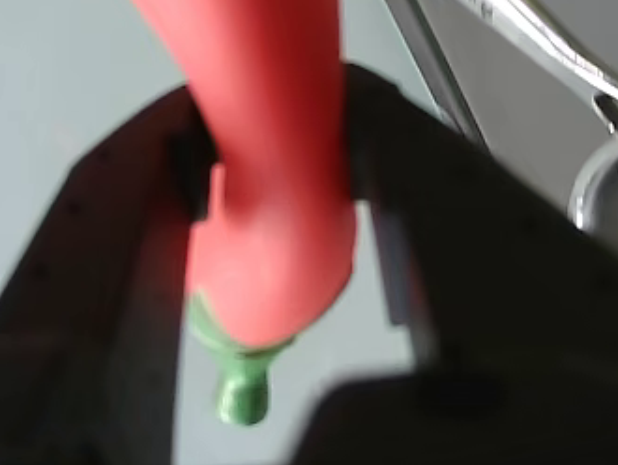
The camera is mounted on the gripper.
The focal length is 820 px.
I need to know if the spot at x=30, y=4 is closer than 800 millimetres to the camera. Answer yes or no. Yes
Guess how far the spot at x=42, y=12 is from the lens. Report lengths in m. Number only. 0.48
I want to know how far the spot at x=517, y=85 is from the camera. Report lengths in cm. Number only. 52
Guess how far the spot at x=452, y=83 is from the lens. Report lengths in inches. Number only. 23
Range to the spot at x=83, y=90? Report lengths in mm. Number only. 496
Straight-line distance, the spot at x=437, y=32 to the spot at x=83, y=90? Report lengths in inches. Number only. 10
